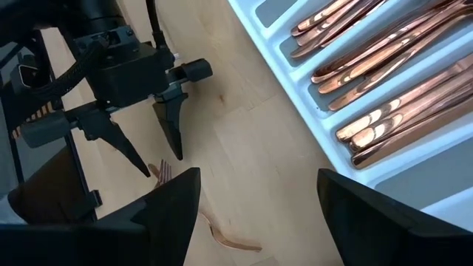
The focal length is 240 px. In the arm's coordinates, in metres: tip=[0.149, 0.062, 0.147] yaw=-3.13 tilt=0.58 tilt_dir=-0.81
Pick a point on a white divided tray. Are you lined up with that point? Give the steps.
White divided tray: at (268, 17)
Going straight down, the gripper lands at: (307, 160)
Error right in the picture ≈ -0.042 m
Error up in the picture ≈ 0.163 m
Picture right, in the arm's axes = (cos(yaw), sin(yaw)) = (cos(-3.13), sin(-3.13)) = (-1.000, -0.012)
Picture up, in the arm's axes = (-sin(yaw), cos(yaw)) = (0.012, -1.000)
Move = error right * picture right + error up * picture up = -0.042 * (-1.000, -0.012) + 0.163 * (0.012, -1.000) = (0.044, -0.162) m
Goal = tip + move = (0.149, 0.062) + (0.044, -0.162) = (0.193, -0.100) m
Distance to move = sqrt(0.044^2 + (-0.162)^2) = 0.168 m
Lined up (within 0.02 m)? 0.168 >= 0.02, so no
